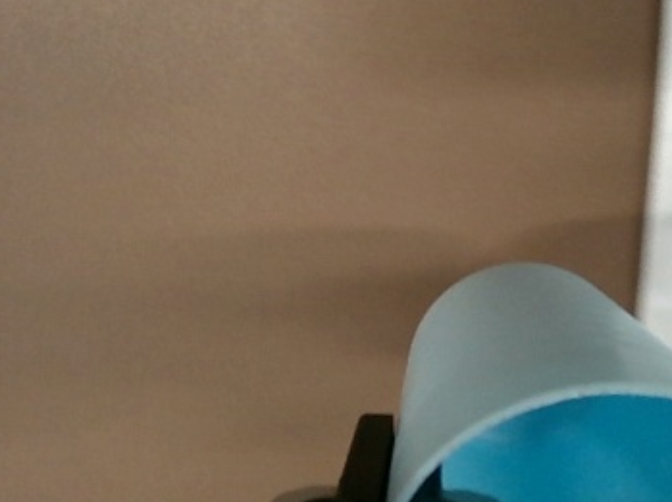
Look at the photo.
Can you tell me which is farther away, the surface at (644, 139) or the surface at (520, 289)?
the surface at (644, 139)
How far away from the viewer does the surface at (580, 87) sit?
8.3 in
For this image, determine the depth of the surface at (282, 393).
10.2 in
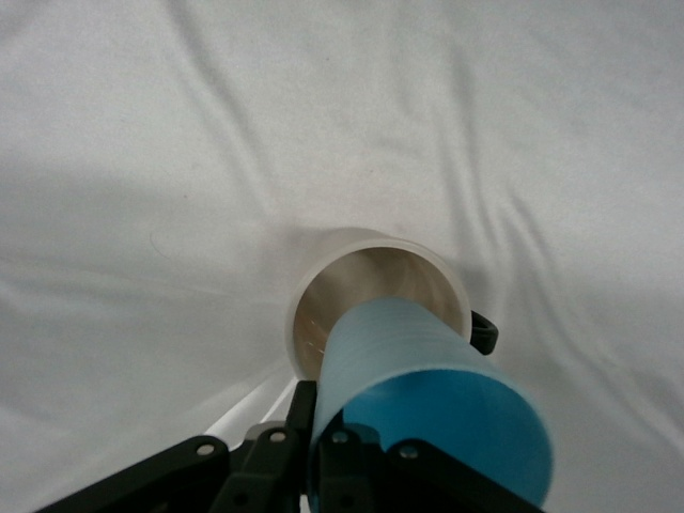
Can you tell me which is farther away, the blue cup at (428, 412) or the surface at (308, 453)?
the blue cup at (428, 412)
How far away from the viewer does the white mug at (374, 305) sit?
7.7 in
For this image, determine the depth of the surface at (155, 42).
9.7 in
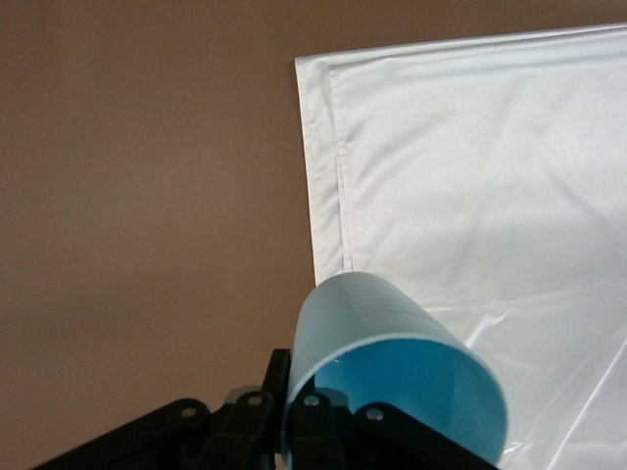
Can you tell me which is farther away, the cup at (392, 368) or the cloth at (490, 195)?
the cloth
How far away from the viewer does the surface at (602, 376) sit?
22.0 in
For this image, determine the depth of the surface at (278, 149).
20.3 in
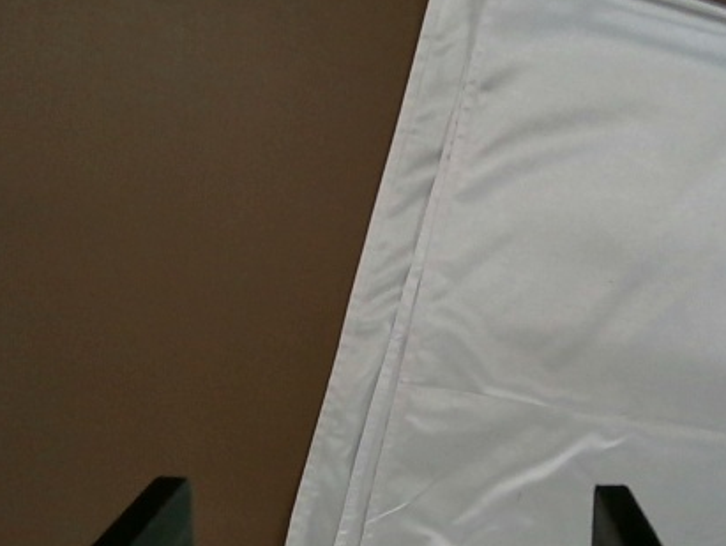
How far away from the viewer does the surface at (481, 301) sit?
22.9 in
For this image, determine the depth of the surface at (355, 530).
24.6 in
